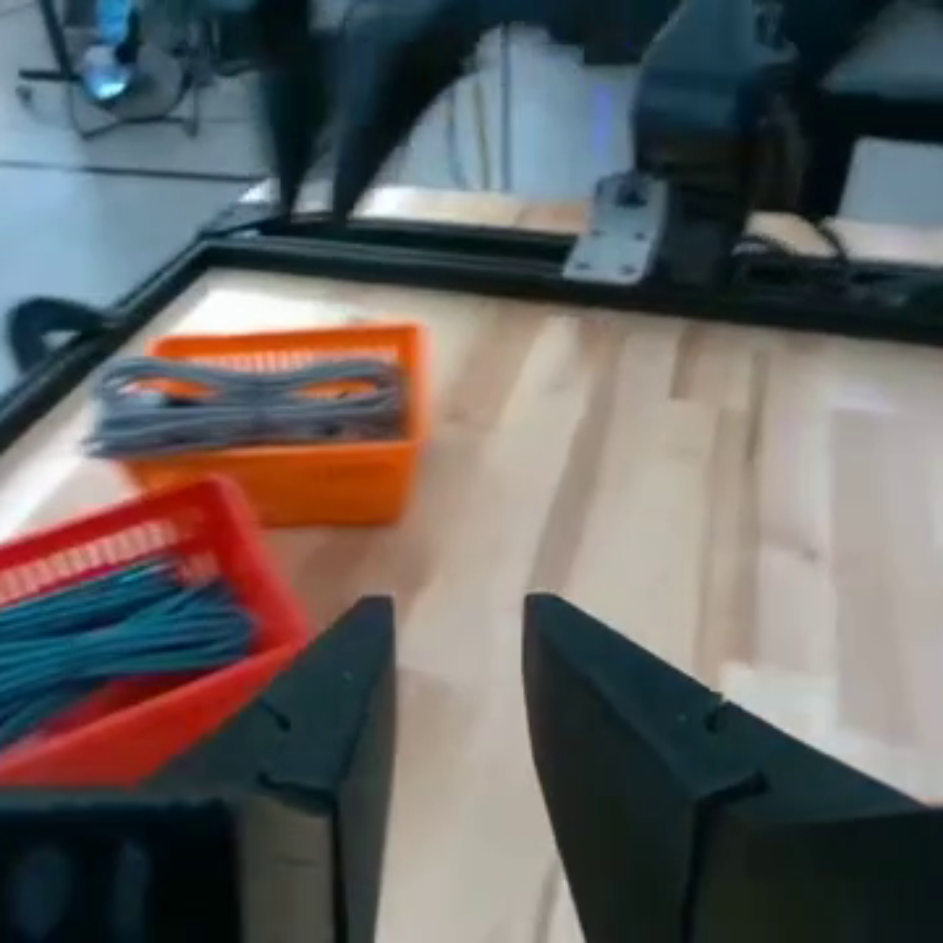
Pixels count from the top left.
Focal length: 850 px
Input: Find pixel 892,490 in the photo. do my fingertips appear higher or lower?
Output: lower
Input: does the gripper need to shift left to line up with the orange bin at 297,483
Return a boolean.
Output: true
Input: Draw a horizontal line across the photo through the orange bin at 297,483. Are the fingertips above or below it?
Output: below
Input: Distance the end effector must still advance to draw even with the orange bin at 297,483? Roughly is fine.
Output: 289 millimeters
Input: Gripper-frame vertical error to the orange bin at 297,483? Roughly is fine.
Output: 87 millimeters down
